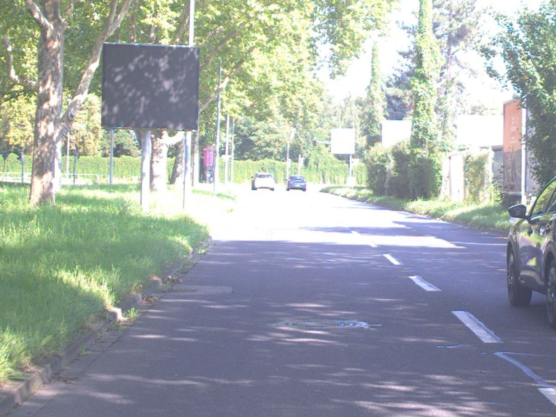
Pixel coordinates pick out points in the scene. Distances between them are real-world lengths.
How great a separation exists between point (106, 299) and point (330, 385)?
14.2 feet

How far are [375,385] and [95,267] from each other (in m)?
6.40

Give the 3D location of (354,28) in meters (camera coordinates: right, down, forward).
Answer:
(2.84, -6.61, 57.91)

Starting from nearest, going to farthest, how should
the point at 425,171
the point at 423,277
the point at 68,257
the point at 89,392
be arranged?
the point at 89,392 → the point at 68,257 → the point at 423,277 → the point at 425,171

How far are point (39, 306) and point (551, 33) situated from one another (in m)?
24.9

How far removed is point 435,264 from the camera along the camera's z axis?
24.9 m

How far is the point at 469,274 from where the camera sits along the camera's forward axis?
22.7 m

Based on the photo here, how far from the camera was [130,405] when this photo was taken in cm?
997

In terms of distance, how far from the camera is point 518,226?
128 ft

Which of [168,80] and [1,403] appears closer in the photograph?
[1,403]

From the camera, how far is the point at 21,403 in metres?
9.71

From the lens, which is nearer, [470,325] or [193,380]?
[193,380]

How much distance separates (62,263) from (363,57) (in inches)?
1668

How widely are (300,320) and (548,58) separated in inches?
881

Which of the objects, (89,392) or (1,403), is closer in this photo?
(1,403)

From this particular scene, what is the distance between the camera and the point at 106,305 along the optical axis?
47.6 feet

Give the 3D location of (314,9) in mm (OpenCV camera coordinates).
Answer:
(1286, -6890, 54366)

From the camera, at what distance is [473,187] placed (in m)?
58.0

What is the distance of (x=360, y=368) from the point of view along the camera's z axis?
1187 centimetres

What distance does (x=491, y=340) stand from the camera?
45.0 ft

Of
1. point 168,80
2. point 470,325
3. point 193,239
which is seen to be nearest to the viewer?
point 470,325

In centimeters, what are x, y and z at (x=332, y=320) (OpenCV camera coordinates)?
(54, 111, 1562)

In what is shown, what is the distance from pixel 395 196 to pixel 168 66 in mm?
39191
